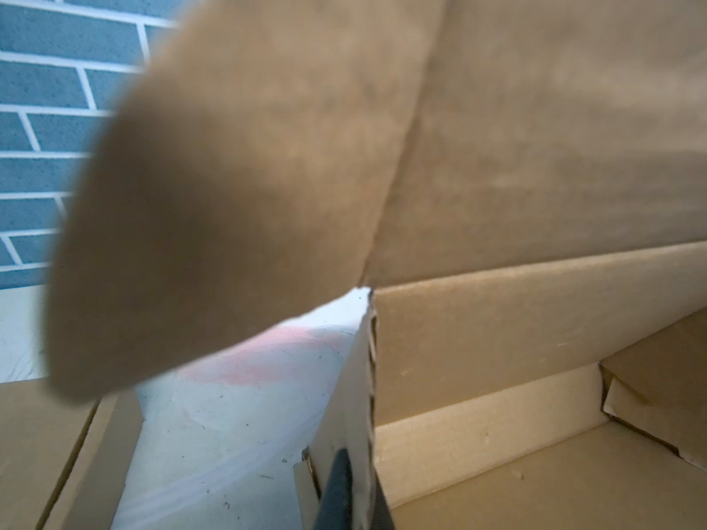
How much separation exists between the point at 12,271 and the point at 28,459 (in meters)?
0.35

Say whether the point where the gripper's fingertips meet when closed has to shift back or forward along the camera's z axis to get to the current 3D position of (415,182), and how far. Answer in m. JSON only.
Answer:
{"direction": "back", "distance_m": 0.040}

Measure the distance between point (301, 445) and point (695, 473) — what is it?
300 millimetres

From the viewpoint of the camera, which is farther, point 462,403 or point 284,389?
point 284,389

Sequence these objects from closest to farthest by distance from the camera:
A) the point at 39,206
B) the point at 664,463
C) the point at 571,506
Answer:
the point at 571,506 → the point at 664,463 → the point at 39,206

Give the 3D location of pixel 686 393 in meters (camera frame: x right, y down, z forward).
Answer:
(0.248, 0.089, 0.218)

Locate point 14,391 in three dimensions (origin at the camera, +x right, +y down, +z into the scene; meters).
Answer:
(-0.213, 0.073, 0.177)

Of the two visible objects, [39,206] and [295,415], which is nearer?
[295,415]

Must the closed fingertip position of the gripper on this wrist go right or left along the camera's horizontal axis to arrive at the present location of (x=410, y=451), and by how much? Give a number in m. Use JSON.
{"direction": "right", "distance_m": 0.042}

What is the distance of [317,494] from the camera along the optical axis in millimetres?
147

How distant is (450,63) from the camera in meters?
0.04

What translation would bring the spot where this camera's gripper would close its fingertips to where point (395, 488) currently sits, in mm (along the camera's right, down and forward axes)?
(31, 85, 104)

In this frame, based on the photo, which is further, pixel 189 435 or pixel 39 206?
pixel 39 206

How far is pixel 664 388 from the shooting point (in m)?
0.23

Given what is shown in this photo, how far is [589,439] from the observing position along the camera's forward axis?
249 millimetres

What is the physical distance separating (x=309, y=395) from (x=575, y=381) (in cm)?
23.8

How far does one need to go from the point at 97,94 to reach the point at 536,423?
535mm

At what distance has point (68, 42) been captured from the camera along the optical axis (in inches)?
12.34

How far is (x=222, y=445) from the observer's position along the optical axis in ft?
0.70

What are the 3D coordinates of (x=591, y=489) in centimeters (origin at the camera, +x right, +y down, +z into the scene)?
(17.3, 15.2, 20.7)

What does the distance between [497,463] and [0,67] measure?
56.6cm

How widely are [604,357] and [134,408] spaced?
389mm

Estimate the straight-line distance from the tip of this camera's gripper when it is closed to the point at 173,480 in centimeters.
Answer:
17.6

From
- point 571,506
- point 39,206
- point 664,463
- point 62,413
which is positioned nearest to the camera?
point 62,413

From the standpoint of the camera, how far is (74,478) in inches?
5.58

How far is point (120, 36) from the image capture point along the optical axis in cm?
32.7

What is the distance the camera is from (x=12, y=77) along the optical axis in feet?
1.01
